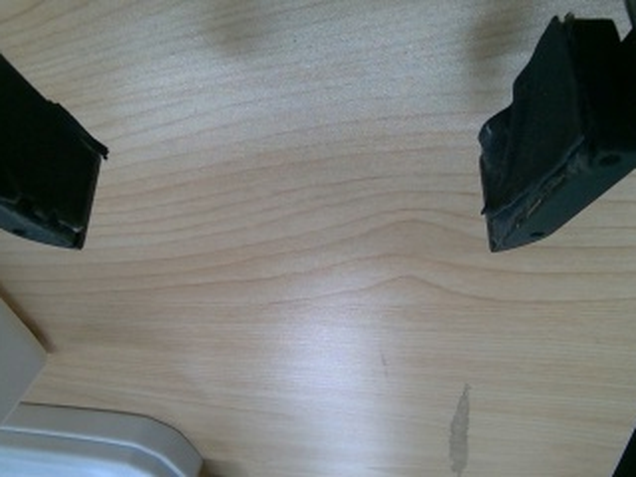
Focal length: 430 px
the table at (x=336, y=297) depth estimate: 16 cm
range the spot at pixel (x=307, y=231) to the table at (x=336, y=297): 3 cm
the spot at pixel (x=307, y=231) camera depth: 15 cm
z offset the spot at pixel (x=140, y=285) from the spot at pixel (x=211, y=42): 8 cm
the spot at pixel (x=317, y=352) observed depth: 19 cm
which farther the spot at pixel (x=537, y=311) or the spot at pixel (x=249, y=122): The spot at pixel (x=537, y=311)
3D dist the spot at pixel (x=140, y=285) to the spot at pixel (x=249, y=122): 10 cm
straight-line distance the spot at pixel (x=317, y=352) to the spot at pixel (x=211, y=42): 13 cm
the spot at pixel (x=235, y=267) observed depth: 17 cm
